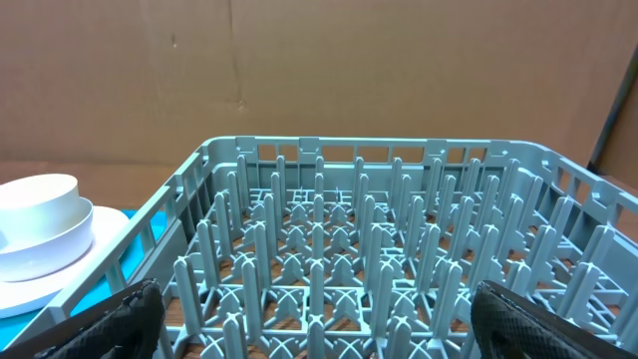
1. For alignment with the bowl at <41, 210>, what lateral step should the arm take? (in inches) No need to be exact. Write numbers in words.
eleven inches left
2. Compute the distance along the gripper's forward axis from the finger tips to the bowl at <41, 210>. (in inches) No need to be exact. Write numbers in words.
eight inches
